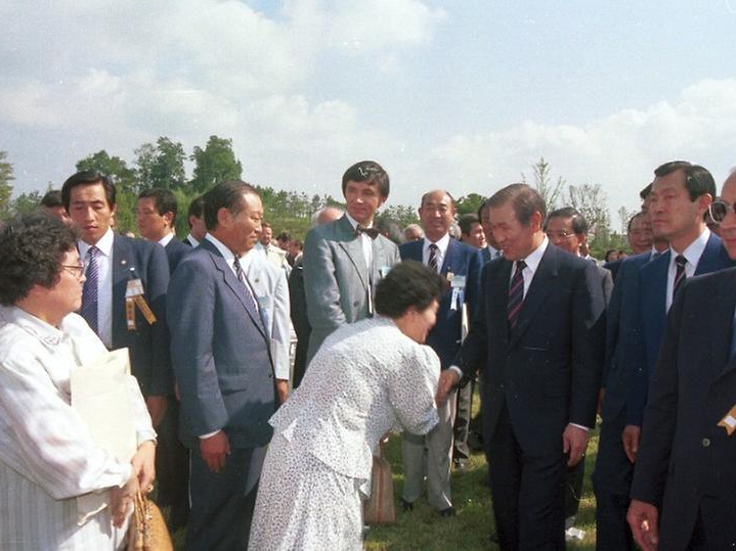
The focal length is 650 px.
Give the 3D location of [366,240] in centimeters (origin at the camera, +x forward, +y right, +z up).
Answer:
(442, -1, 24)

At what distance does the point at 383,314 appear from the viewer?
286cm

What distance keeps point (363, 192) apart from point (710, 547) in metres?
2.84

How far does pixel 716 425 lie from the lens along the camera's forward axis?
84.6 inches

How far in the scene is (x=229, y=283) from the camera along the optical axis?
3.25 m

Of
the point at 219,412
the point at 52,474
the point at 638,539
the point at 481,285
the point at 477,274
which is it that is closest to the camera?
the point at 52,474

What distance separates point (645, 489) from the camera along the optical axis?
2496 mm

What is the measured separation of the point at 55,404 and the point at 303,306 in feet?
11.8

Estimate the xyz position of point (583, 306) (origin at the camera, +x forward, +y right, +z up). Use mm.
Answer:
(3441, 1140, -162)

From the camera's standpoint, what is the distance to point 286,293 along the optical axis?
3.72 m

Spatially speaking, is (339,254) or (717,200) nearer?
(717,200)

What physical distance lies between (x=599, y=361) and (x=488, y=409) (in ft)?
2.19

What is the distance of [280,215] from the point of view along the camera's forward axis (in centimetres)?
2962

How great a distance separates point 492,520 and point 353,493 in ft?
8.05

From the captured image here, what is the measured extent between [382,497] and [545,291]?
1.36 metres

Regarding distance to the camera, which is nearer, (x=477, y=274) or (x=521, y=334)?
(x=521, y=334)

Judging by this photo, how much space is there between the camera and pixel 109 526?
2.19m

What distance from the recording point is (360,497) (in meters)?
2.73

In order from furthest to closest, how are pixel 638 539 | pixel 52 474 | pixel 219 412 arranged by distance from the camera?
pixel 219 412 > pixel 638 539 > pixel 52 474

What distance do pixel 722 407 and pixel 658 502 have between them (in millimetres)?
573

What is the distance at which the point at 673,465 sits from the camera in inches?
91.8

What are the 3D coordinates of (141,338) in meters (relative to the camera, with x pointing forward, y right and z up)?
(3.70, -1.28, -0.36)
